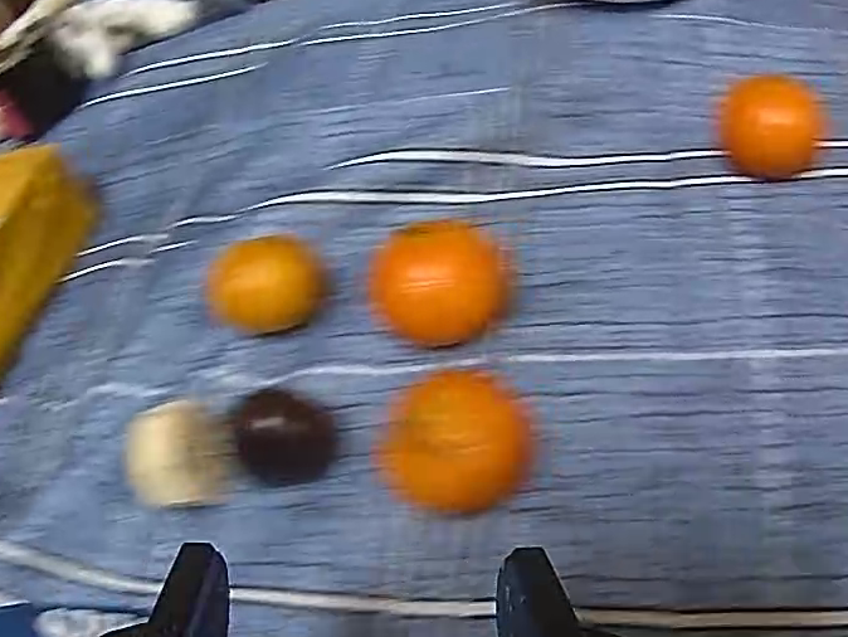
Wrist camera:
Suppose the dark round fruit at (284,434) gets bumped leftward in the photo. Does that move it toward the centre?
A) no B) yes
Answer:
A)
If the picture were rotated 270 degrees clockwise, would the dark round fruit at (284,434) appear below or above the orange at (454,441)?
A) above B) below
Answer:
B)
